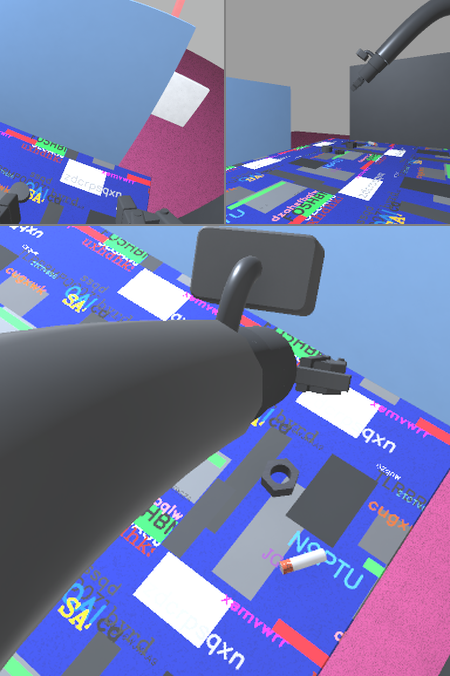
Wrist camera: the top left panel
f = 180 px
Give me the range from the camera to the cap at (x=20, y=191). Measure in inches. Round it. 11 inches
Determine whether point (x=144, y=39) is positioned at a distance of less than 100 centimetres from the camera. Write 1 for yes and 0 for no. 1
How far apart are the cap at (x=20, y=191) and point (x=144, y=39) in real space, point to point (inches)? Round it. 20 inches
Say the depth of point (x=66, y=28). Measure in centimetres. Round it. 53 centimetres
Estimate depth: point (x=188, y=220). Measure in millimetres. 516 millimetres
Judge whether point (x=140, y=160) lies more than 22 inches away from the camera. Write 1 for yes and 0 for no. 1
